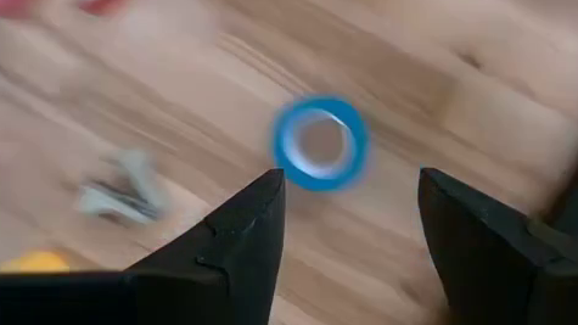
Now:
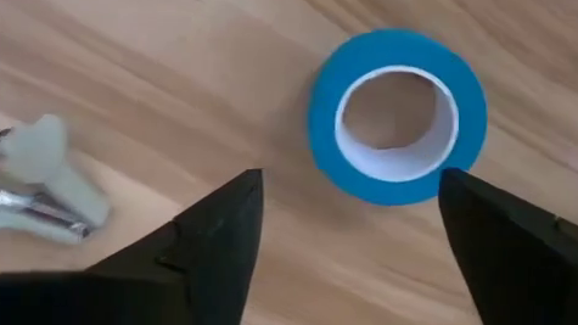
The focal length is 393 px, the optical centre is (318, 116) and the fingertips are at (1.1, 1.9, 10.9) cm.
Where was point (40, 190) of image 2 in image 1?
[132, 188]
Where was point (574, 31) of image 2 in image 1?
[421, 93]
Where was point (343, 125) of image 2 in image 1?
[299, 152]
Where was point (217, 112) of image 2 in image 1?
[230, 146]
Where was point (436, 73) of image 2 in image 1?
[343, 120]
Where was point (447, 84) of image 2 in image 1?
[348, 125]
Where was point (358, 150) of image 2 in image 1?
[306, 163]
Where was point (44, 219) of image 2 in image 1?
[132, 206]
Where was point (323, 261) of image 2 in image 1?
[299, 246]
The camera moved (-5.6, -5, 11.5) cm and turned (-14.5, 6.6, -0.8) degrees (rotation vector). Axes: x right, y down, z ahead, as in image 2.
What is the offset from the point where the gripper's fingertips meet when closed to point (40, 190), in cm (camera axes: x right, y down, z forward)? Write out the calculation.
Same point in image 1: (132, 188)
Lens distortion: small
With the camera's turn undone = (132, 188) rotated by (14.5, -6.6, 0.8) degrees = (76, 86)
Disparity in y = 86 − 190 = -104 px
Pixels from centre = 86 − 116 = -30 px
Depth = (focal length × move down − pixels from centre × move ahead) / disparity = (393 × (-5) − (-30) × 11.5) / (-104) = (-1965 − (-345)) / (-104) = -1620 / (-104) = 15.6 cm
Right of the camera ≈ -11.2 cm
Down from the camera ≈ 3.0 cm
From the fingertips = (right, down, depth) − fingertips = (-11.2, 3.0, 15.6) − (1.1, 1.9, 10.9) = (-12.3, 1.1, 4.7) cm
If I closed now, would that point be between the fingertips? no
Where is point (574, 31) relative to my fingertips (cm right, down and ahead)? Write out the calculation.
Same point in image 1: (421, 93)
Lens distortion: small
With the camera's turn undone = (421, 93) rotated by (14.5, -6.6, 0.8) degrees = (378, -8)
Disparity in x = 378 − 574 = -196 px
Pixels from centre = 378 − 318 = 60 px
Depth = (focal length × move right − pixels from centre × move ahead) / disparity = (393 × (-5.6) − 60 × 11.5) / (-196) = (-2200.8 − 690) / (-196) = -2890.8 / (-196) = 14.7 cm
Right of the camera = (x − centre x) × depth / focal length = (574 − 318) × 14.7 / 393 = 9.6 cm
Down from the camera = (y − centre y) × depth / focal length = (31 − 116) × 14.7 / 393 = -3.2 cm
From the fingertips = (right, down, depth) − fingertips = (9.6, -3.2, 14.7) − (1.1, 1.9, 10.9) = (8.5, -5.1, 3.8) cm
If I closed now, would that point be between the fingertips? no
